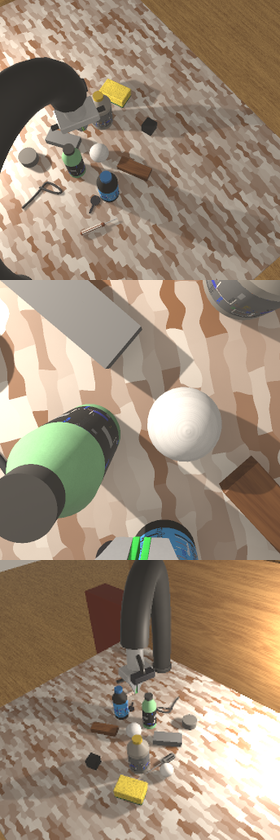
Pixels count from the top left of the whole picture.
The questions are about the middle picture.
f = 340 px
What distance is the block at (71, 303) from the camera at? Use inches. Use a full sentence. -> In camera coordinates, the block at (71, 303) has a depth of 9.9 in.
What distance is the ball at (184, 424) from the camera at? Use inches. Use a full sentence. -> In camera coordinates, the ball at (184, 424) has a depth of 9.1 in.
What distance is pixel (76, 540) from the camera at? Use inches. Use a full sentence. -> In camera coordinates, pixel (76, 540) has a depth of 12.2 in.
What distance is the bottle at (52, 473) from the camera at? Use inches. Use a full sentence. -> In camera coordinates, the bottle at (52, 473) has a depth of 6.1 in.
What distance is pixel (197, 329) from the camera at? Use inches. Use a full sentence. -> In camera coordinates, pixel (197, 329) has a depth of 10.8 in.
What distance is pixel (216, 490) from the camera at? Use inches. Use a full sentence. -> In camera coordinates, pixel (216, 490) has a depth of 11.7 in.
